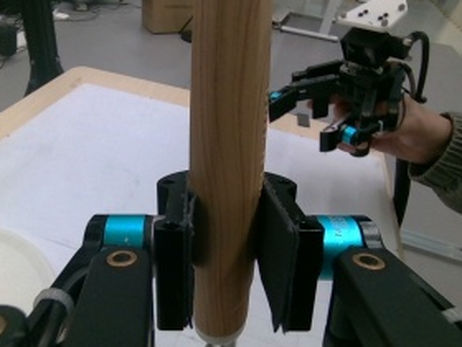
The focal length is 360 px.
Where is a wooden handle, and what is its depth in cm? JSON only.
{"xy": [230, 7], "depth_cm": 7.8}
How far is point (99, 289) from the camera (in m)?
0.061
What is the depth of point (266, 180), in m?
0.098
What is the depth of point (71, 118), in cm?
53.3
